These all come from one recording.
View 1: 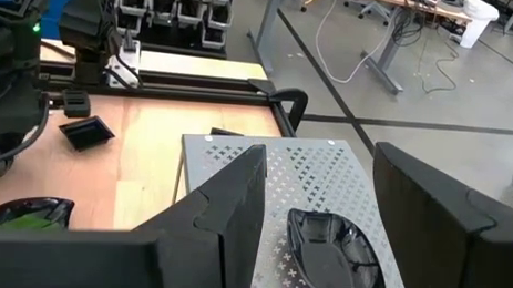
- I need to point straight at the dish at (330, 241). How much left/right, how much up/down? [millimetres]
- 35 mm to the right, 193 mm down
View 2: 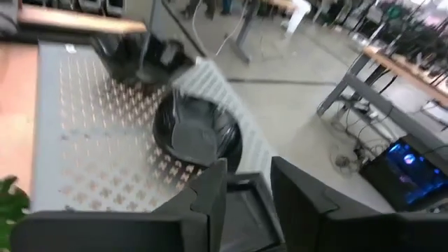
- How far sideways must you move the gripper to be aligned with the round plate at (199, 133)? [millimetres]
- 35 mm to the left
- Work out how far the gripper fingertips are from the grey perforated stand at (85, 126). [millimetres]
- 167 mm
